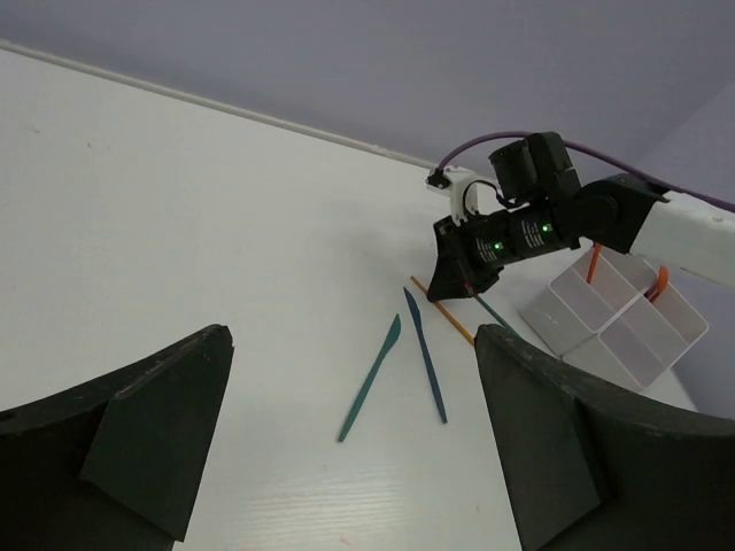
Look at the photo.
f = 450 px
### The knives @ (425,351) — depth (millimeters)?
551 millimeters

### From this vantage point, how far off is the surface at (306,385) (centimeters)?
45.5 centimeters

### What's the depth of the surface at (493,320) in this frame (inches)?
25.4 inches

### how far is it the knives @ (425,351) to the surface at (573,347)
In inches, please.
9.4 inches

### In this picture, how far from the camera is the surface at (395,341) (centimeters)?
54.1 centimeters

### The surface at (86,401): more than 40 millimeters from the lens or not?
yes

